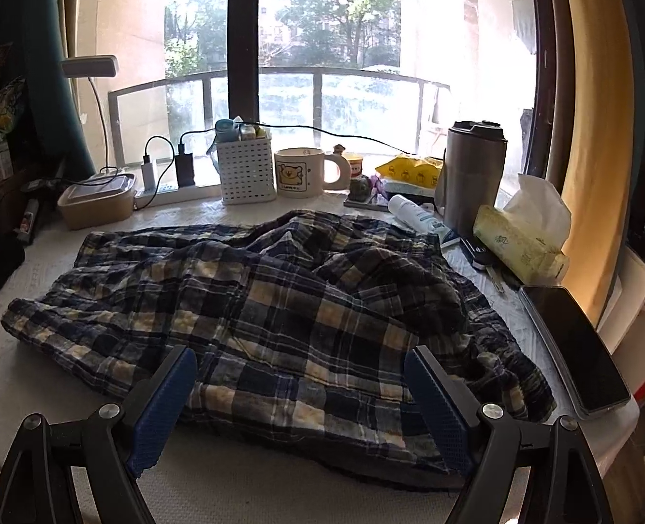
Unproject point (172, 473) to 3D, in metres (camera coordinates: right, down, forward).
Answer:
(-0.091, 0.132, 0.133)

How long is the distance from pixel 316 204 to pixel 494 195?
0.290 metres

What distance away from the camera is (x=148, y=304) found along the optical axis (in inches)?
7.42

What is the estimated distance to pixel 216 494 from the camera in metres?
0.126

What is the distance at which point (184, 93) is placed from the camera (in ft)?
5.527

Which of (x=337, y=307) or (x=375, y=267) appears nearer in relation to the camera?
(x=337, y=307)

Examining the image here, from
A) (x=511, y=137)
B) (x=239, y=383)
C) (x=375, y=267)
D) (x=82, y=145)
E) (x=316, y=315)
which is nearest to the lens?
(x=239, y=383)

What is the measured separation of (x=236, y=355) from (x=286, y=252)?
0.438 ft

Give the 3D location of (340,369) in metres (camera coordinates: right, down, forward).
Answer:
(0.011, 0.064, 0.170)

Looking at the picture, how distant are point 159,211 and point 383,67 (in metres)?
1.890

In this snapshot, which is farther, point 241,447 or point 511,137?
point 511,137

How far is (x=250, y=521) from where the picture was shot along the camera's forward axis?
113mm

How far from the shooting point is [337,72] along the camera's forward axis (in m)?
1.722

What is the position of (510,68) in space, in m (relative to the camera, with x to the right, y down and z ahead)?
(1.178, -1.179, 1.261)

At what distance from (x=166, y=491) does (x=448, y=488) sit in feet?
0.556

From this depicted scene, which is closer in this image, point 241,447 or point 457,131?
point 241,447

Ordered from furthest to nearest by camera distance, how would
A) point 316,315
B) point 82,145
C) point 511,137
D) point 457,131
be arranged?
point 511,137
point 82,145
point 457,131
point 316,315

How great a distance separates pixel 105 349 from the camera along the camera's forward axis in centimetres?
16.3

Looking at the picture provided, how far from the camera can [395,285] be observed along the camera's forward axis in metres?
0.211

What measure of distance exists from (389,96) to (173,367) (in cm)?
220.8

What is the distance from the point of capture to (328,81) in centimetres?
175.0

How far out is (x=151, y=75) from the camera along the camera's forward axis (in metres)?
1.563

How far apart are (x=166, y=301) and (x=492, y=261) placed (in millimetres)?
347
